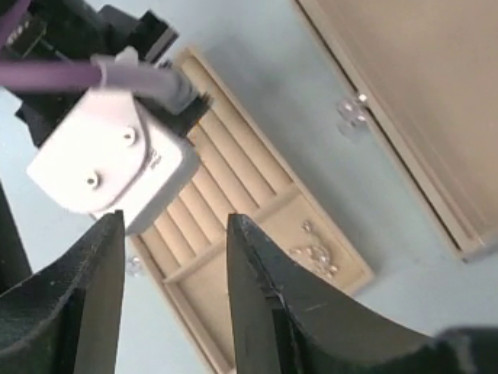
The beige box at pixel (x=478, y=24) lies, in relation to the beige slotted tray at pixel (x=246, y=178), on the right side of it in the image.
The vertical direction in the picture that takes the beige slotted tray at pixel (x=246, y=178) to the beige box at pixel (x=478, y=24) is up.
